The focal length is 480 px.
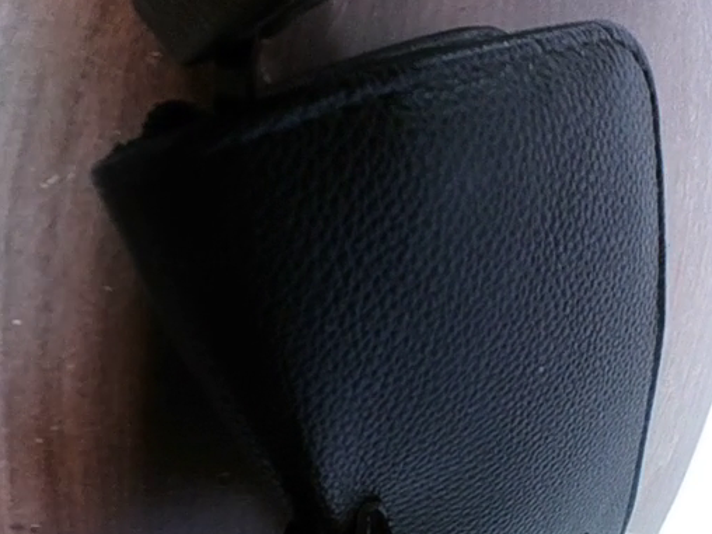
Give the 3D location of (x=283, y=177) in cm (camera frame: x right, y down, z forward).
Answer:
(-1.0, -1.3, 6.6)

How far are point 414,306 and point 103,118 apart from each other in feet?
0.204

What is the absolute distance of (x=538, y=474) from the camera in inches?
4.66

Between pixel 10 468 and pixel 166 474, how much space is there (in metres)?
0.031

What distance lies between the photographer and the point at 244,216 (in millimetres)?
65

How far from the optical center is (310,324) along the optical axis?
2.88 inches

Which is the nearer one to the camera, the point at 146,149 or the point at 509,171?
the point at 146,149

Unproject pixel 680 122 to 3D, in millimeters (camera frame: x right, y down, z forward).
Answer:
(172, -77, 204)

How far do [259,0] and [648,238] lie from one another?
0.415 feet

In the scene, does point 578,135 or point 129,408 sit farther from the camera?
point 578,135

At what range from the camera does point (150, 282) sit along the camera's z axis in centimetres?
7.1

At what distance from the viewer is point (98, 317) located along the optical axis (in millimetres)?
72

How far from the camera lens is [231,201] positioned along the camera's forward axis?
0.063m

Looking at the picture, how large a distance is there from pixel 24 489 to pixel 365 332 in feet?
0.233

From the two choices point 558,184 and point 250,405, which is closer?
point 250,405

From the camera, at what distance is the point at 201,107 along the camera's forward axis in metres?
0.076

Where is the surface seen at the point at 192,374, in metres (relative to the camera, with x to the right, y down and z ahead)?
(-0.030, 0.020, 0.083)

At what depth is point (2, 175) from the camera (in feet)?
0.194

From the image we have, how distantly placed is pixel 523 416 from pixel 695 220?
220 millimetres

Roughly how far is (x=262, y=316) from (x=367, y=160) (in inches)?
1.13

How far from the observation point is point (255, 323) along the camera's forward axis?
2.75 inches
